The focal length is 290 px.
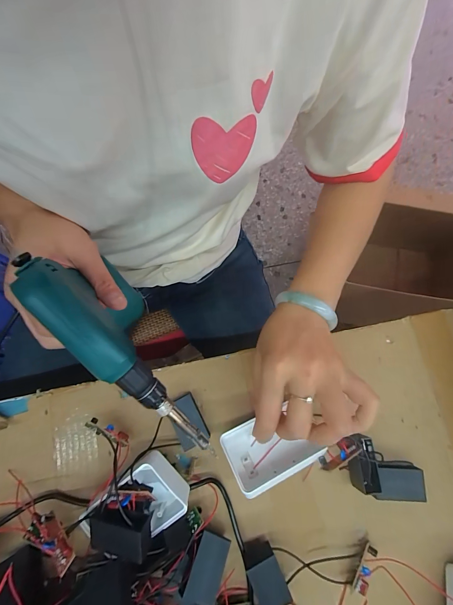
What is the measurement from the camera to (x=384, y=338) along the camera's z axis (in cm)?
32.9

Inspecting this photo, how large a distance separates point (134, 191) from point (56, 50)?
0.312 feet

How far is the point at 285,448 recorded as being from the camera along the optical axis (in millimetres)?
276

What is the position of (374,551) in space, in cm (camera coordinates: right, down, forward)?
(14.3, 23.9, 27.5)

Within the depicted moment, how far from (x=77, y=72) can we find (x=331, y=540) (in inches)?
17.02

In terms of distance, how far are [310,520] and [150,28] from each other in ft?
1.341

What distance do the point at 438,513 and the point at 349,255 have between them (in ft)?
0.903

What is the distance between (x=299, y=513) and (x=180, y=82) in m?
0.379

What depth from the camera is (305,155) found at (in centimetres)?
32.0

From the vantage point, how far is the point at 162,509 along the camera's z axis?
0.265m

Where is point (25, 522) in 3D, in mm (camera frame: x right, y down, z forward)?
(-193, 211, 275)

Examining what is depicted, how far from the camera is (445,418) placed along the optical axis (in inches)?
12.21

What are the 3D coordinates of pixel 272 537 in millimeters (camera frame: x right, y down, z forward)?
(45, 230, 281)

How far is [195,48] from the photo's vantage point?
0.167 meters

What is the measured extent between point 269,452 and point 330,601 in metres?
0.147

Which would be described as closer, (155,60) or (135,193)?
(155,60)

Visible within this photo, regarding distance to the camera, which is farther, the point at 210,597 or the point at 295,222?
the point at 295,222

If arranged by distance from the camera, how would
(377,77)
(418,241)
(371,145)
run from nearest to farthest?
(377,77) < (371,145) < (418,241)

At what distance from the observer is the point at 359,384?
0.226 metres

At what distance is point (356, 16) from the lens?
18.5 cm

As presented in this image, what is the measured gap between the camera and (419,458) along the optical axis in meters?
0.299

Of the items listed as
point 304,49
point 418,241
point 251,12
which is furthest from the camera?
point 418,241

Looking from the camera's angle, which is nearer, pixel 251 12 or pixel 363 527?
pixel 251 12
